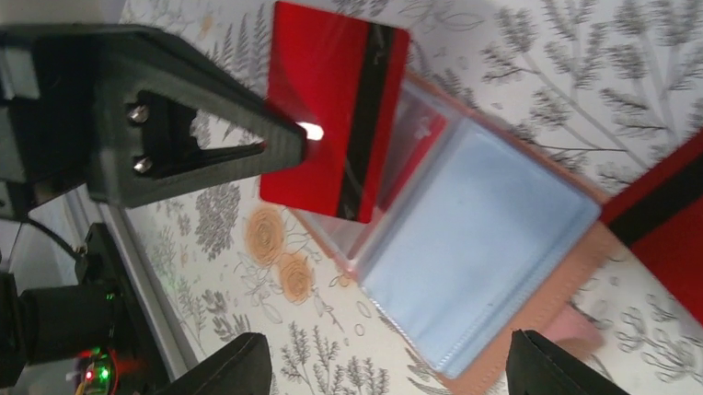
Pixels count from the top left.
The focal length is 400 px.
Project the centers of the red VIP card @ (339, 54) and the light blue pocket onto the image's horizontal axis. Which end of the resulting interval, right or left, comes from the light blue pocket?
Right
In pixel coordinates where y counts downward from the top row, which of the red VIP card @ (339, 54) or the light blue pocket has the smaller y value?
The red VIP card
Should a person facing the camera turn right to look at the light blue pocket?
No
